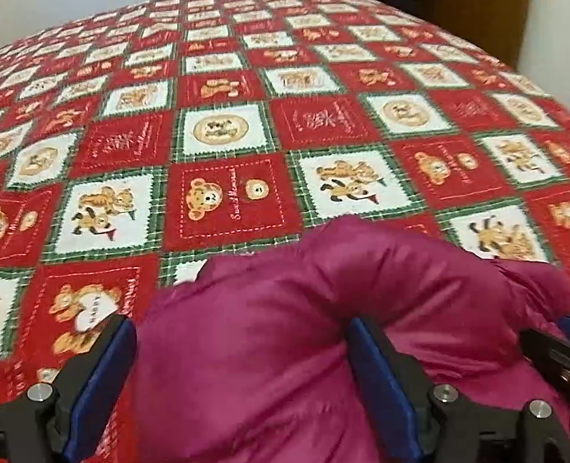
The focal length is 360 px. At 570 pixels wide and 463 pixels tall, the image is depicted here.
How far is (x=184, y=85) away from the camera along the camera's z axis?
395mm

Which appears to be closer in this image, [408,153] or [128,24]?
[408,153]

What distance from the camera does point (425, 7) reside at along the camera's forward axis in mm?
2240

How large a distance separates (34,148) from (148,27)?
1.600 feet

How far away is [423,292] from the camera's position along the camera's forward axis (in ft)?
0.38

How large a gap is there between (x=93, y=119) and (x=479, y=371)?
1.339ft

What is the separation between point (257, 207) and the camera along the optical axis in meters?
0.26

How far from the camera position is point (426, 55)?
1.608ft

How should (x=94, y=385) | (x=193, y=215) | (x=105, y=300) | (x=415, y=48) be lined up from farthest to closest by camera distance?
(x=415, y=48), (x=193, y=215), (x=105, y=300), (x=94, y=385)

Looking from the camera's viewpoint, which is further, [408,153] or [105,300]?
[408,153]

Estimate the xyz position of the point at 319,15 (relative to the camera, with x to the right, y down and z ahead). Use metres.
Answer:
(0.083, -0.437, 0.637)

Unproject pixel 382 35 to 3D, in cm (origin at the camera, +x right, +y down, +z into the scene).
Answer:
(17.9, -33.8, 54.8)

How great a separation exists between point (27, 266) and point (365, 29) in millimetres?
632

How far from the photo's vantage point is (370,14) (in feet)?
2.14

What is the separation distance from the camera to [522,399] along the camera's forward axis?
9.8 centimetres

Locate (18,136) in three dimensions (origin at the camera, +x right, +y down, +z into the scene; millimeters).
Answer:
(-327, -119, 345)

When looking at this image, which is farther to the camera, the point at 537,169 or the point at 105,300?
the point at 537,169

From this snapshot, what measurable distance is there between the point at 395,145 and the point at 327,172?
0.257ft

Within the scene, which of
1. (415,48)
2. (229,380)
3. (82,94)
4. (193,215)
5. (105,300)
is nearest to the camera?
(229,380)

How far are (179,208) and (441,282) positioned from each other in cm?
19.4

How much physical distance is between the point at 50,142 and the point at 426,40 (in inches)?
24.13

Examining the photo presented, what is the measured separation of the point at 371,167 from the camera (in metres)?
0.29

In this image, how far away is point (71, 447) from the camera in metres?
0.06
